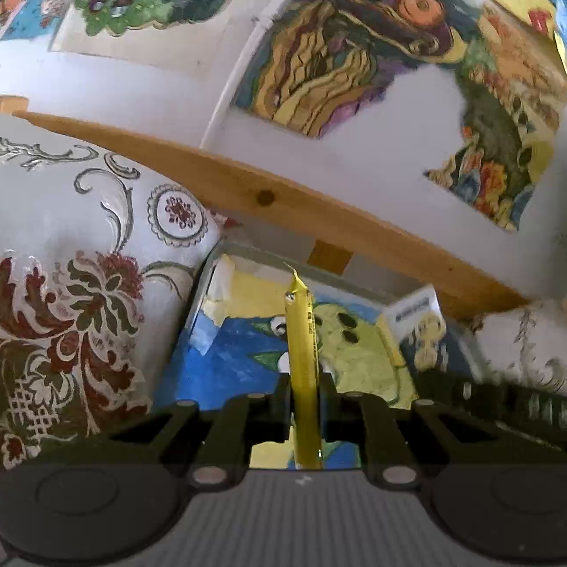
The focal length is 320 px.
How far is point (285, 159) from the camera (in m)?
0.40
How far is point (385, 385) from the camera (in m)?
0.32
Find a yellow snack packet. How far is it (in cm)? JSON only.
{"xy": [298, 298], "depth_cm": 14.2}
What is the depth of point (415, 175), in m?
0.44
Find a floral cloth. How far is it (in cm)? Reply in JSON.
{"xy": [80, 251], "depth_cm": 18.4}
